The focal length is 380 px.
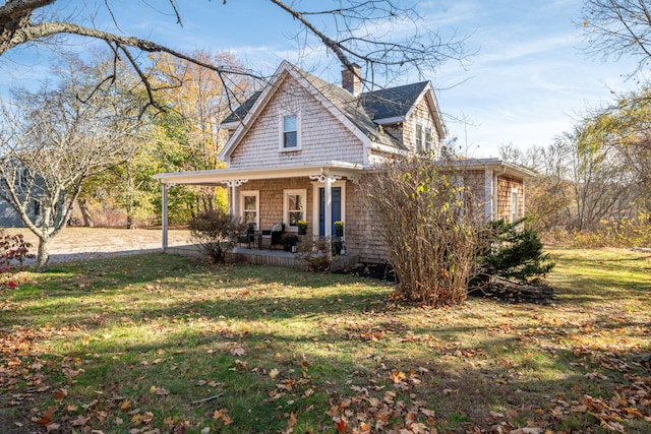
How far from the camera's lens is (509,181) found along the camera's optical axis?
12562 mm

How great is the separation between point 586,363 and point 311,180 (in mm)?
9891

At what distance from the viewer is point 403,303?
697 centimetres

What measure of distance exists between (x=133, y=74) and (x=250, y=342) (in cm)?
2196

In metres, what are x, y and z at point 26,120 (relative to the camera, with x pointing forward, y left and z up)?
(10.66, 8.44, 2.73)

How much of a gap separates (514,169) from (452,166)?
551 centimetres

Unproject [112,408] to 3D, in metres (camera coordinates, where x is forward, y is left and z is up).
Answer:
(3.42, 1.93, -1.74)

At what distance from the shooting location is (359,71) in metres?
5.62

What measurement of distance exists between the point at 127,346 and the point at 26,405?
1.42 metres

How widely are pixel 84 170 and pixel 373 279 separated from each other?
812 cm

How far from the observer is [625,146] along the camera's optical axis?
406 inches

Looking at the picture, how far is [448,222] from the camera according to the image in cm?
659

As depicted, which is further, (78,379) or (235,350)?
(235,350)

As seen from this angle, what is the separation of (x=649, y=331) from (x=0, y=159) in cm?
1335

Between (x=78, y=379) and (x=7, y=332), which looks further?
(x=7, y=332)

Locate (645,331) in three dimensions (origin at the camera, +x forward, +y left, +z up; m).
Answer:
(5.64, -4.78, -1.72)

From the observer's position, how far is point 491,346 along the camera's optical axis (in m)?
4.93

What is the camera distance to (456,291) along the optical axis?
688 centimetres

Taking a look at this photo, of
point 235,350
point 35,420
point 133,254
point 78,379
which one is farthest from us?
point 133,254

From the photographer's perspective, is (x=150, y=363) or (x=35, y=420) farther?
(x=150, y=363)

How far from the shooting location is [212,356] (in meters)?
4.49

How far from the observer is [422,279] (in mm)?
6738

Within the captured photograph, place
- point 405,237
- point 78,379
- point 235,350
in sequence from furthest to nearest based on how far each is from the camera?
point 405,237 > point 235,350 > point 78,379
